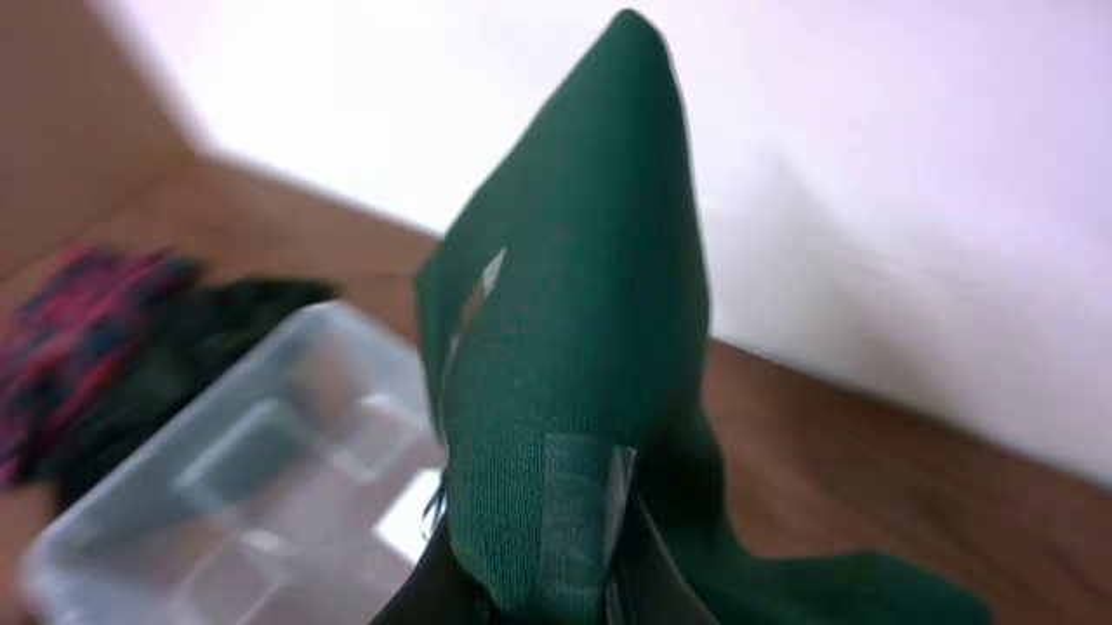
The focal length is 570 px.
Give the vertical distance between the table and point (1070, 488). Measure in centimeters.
Its height is 0.0 cm.

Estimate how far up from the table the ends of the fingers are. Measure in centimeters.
The drop is 39.8 cm.

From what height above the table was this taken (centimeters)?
It's 49.2 cm up.

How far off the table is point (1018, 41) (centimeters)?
Its height is 33.4 cm.

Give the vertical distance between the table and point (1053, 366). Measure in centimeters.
Its height is 12.8 cm.

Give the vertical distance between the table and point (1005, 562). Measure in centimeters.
Its height is 0.0 cm.

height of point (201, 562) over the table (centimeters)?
Its height is 2.0 cm.

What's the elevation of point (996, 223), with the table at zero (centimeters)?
Its height is 23.2 cm.

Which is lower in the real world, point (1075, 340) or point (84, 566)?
It's point (84, 566).

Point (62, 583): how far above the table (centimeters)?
It's 13.4 cm up.

